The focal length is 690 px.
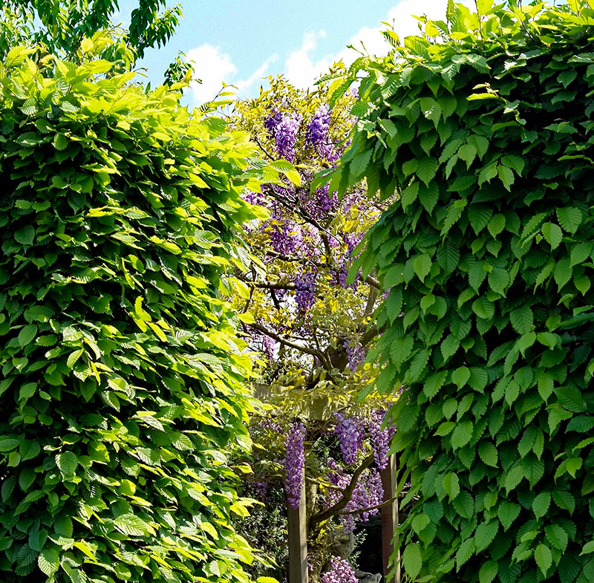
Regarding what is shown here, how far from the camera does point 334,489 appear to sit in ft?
29.1

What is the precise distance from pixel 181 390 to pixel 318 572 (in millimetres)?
5913

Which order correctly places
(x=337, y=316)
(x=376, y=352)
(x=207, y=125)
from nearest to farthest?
(x=376, y=352) → (x=207, y=125) → (x=337, y=316)

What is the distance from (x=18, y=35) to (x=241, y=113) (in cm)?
405

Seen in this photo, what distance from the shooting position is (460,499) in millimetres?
3023

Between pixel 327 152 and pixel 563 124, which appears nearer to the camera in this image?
pixel 563 124

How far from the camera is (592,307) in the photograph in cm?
284

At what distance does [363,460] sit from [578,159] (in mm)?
5853

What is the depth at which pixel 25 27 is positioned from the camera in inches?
406

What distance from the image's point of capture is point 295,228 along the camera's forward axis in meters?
7.49

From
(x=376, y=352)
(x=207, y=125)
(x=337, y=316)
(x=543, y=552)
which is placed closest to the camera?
(x=543, y=552)

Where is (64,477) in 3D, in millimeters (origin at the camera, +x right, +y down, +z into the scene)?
(-1007, 809, 3010)

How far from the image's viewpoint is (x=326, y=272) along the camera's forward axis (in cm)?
738

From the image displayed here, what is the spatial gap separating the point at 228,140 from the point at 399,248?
4.28ft

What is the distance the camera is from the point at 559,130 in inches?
117

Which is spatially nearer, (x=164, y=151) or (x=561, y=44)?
(x=561, y=44)

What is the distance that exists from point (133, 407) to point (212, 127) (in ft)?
5.39

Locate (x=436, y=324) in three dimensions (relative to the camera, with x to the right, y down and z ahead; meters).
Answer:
(0.64, 0.15, 3.18)

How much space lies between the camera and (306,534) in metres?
7.82

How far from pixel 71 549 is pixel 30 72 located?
2.26 meters

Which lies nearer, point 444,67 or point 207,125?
point 444,67

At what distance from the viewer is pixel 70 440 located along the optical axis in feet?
10.2

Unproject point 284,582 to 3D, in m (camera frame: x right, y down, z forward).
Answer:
(-0.16, 3.92, 9.33)
